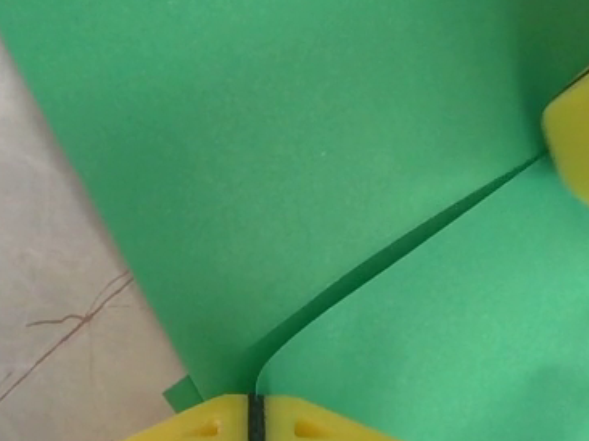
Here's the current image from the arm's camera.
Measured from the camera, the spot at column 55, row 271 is 3 in away.
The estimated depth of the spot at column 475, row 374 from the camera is 4 in.
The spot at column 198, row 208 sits 4 in from the camera.
